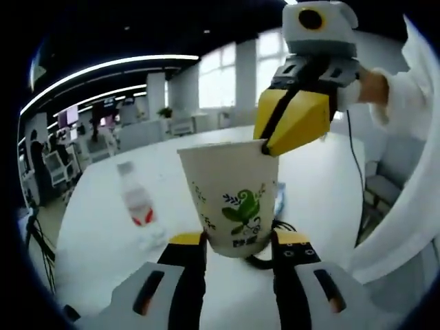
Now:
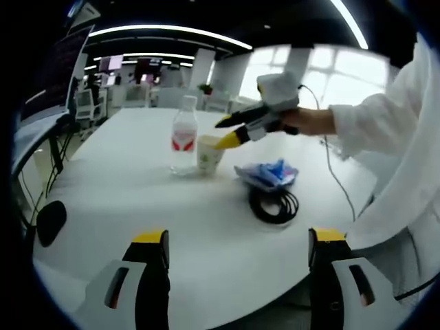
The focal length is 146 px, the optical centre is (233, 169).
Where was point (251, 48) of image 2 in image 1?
[198, 57]
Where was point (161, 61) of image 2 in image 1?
[114, 99]
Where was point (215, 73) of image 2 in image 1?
[170, 94]
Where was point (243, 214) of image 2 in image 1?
[239, 271]
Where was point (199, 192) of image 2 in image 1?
hidden
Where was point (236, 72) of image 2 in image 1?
[190, 86]
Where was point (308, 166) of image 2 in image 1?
[292, 167]
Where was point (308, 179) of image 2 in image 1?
[297, 185]
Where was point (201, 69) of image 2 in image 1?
[155, 94]
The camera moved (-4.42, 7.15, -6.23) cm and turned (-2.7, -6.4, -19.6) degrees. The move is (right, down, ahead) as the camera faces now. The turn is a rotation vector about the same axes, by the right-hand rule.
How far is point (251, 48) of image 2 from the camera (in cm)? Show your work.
Same point in image 1: (198, 57)
Lens distortion: too large to triangulate
Depth by eye ≈ 346.5 cm
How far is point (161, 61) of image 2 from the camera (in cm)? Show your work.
Same point in image 1: (114, 99)
Lens distortion: too large to triangulate
Depth by eye ≈ 226.0 cm
